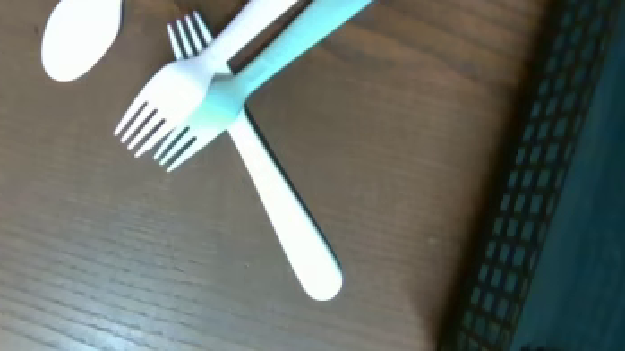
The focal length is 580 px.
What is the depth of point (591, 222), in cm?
30.9
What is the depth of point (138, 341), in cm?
30.1
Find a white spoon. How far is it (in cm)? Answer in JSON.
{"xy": [81, 29], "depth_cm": 29.5}
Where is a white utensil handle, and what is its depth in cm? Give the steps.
Pixel: (305, 244)
Opposite edges: (240, 115), (331, 298)
Apparent size = sqrt((331 - 240)**2 + (298 - 115)**2) = 204 px
Real size ~ 10.7 cm
Depth = focal length * real size / apparent size = 580 * 10.7 / 204 = 30.4 cm
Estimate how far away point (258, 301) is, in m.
0.30
